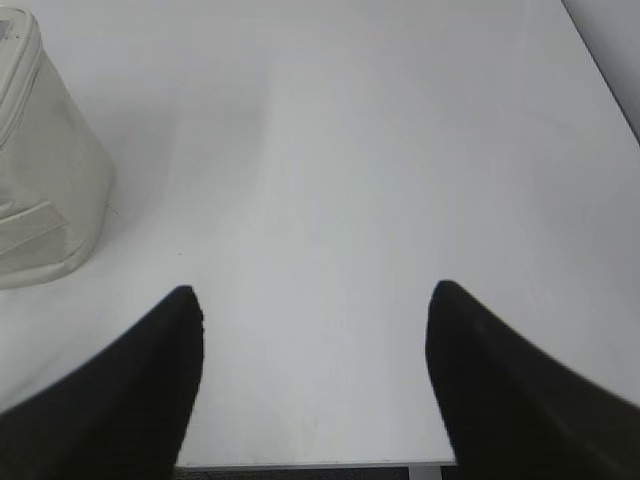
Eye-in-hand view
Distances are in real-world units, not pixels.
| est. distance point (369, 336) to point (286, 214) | 13cm |
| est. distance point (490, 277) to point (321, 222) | 14cm |
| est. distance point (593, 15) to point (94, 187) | 56cm |
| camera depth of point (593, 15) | 57cm |
